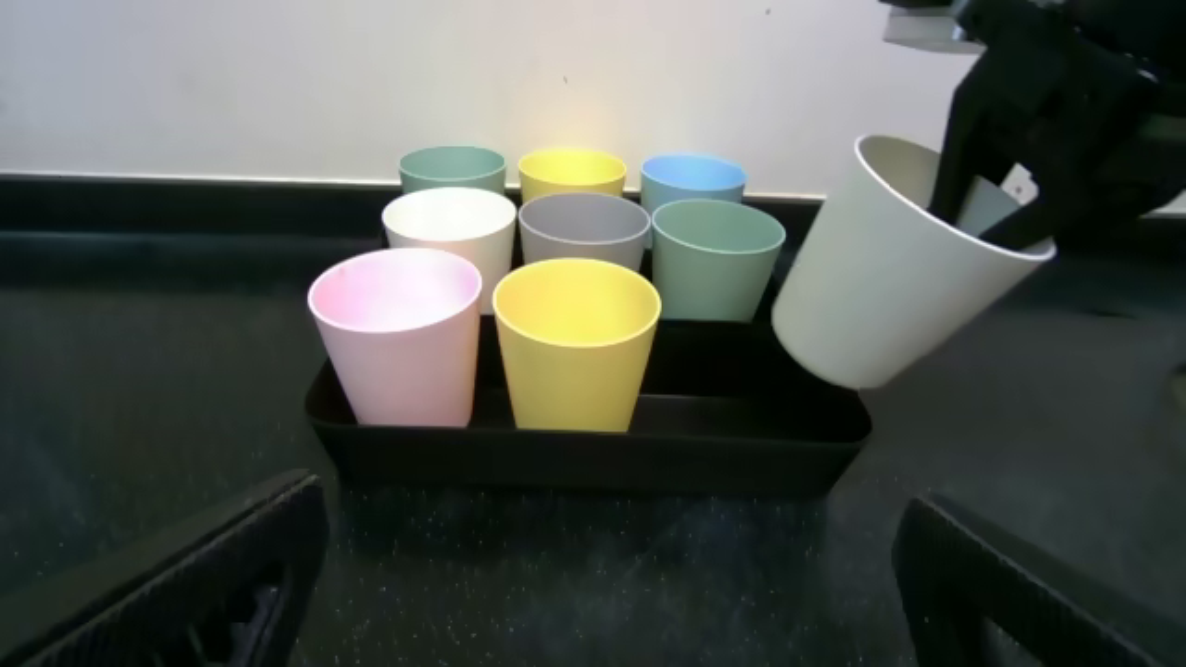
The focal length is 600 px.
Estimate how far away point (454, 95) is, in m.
0.442
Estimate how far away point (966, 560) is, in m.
0.080
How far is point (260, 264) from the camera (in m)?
0.465
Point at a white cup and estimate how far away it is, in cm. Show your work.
Position in the image: (899, 262)
Edge pixels: (811, 230), (976, 314)
Apparent size = sqrt((976 - 811)^2 + (314 - 230)^2) = 185 px
Real size: about 6.4 cm
Depth = focal length * real size / apparent size = 600 * 6.4 / 185 = 20.8 cm
